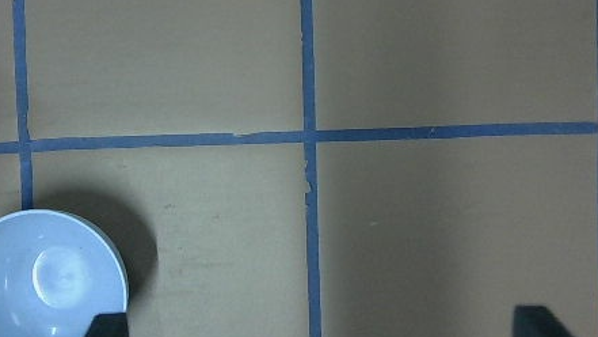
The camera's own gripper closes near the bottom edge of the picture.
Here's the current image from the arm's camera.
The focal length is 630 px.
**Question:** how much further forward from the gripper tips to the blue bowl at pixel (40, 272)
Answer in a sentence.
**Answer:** The forward offset of the blue bowl from the gripper's fingertips along the gripper's pointing direction is 36 cm.

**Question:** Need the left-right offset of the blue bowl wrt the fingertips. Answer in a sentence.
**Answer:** Seen from the wrist camera, the blue bowl is offset from the fingertips by 21 cm left.

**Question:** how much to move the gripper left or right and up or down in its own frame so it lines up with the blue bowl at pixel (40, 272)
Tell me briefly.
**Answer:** Shift 21 cm left and 13 cm down.

